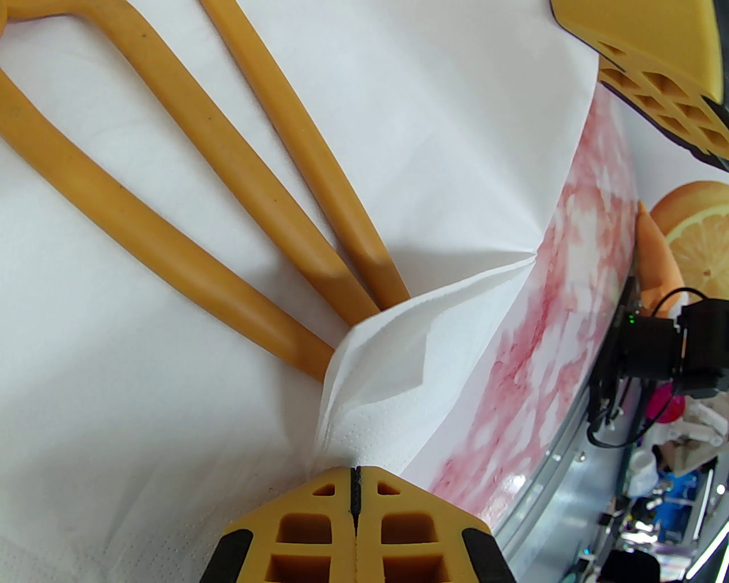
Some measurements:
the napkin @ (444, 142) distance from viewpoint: 113 mm
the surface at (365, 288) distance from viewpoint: 95 mm
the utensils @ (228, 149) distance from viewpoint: 65 mm
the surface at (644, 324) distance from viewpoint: 285 mm
